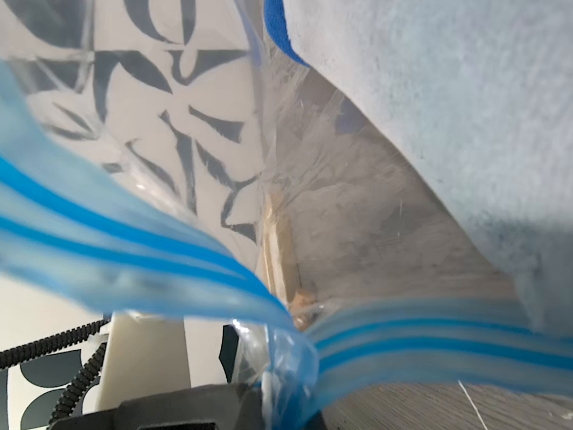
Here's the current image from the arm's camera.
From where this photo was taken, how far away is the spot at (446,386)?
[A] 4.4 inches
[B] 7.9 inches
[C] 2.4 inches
B
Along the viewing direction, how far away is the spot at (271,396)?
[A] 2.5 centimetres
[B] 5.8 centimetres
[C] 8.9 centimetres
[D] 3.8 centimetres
C
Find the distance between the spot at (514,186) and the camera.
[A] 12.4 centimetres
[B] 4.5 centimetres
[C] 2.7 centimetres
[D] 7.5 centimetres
D
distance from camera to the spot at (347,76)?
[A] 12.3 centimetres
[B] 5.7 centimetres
A
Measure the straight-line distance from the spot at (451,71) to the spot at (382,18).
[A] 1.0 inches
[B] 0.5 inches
A
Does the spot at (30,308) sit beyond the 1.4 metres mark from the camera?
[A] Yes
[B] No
B
